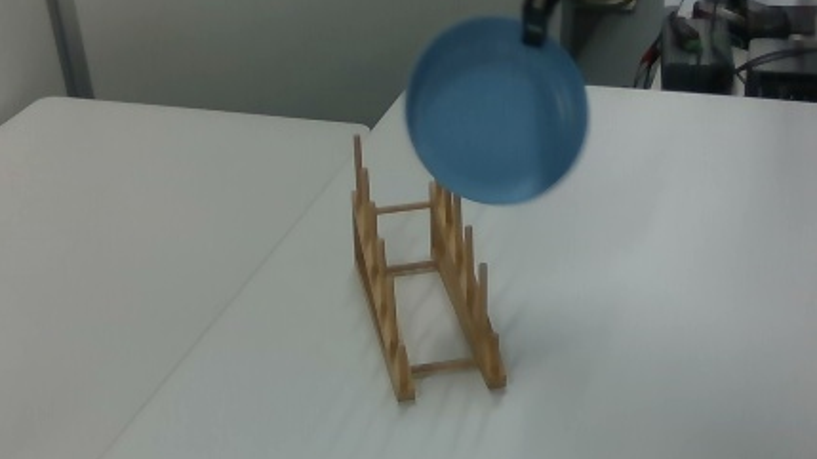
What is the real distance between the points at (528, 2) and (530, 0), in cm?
0.2
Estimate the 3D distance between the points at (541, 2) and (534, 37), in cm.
8.7
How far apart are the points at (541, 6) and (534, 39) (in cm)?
9.1
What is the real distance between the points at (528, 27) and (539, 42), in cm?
2.6
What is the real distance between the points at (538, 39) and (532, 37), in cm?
0.7
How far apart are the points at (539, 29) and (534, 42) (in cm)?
1.9
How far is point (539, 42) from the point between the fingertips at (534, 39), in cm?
1.3
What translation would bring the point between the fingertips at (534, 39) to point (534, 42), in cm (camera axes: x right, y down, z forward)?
-0.3, 0.9, -1.6
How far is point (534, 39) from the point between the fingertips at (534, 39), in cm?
1.9
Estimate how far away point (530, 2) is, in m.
1.105
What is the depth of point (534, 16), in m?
1.128
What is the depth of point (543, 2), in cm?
110.4
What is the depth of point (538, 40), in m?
1.193
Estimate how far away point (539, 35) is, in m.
1.187
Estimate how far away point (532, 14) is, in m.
1.128
